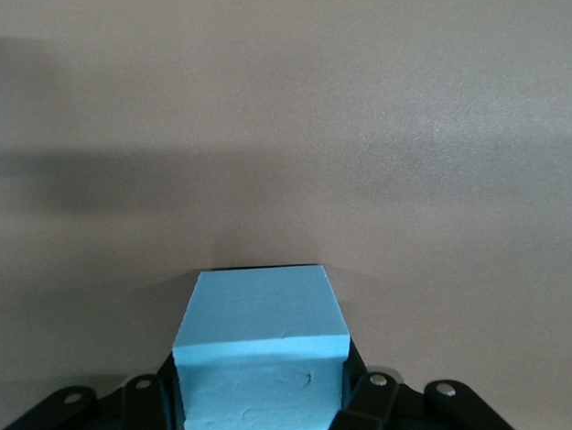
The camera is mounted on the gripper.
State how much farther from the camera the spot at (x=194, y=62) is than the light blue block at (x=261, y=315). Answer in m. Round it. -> 0.03 meters
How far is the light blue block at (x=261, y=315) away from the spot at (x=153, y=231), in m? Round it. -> 0.08 meters
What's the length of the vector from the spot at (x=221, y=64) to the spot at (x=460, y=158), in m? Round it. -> 0.12 meters
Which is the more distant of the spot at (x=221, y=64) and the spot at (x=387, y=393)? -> the spot at (x=221, y=64)
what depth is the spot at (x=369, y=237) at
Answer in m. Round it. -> 0.18 meters
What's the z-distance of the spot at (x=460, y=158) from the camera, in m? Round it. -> 0.17 meters
